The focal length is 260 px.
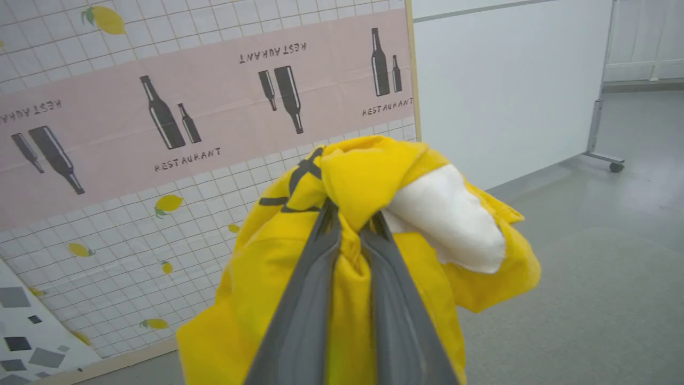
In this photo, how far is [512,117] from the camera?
118.7cm

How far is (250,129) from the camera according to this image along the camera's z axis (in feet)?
2.320

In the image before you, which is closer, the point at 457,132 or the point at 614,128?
the point at 457,132

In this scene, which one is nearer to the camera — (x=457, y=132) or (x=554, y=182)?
(x=457, y=132)

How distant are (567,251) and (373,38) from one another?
70.7 centimetres

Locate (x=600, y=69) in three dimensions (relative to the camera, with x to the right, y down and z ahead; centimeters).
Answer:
(129.3, -56.1, 122.2)

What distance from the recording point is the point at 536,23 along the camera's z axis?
3.421 feet

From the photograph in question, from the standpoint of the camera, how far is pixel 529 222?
3.745ft

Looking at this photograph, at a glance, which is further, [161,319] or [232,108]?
[161,319]

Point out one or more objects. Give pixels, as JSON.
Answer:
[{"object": "garment", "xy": [368, 171]}]

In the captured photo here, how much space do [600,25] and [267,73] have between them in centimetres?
154.8

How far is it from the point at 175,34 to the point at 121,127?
0.844ft

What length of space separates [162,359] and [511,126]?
1716 mm

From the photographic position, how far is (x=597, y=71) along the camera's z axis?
4.050 feet

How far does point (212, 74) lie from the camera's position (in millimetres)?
632

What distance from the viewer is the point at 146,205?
70.1 cm

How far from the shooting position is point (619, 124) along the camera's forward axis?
5.751 feet

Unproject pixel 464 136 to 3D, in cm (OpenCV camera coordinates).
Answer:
(54.7, -20.5, 114.3)
